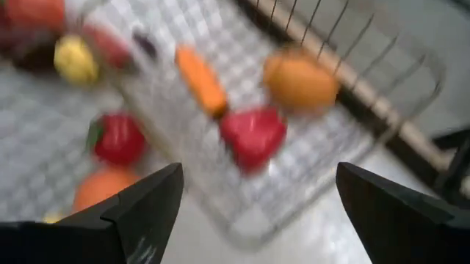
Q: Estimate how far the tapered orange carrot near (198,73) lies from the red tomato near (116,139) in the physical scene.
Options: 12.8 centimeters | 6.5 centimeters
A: 12.8 centimeters
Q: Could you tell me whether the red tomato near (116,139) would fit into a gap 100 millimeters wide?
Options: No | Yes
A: Yes
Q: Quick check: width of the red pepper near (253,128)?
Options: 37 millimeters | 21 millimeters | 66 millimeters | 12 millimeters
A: 66 millimeters
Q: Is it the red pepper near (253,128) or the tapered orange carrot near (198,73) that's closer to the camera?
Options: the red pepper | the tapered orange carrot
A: the red pepper
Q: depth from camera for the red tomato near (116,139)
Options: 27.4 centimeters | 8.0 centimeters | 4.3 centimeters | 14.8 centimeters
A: 27.4 centimeters
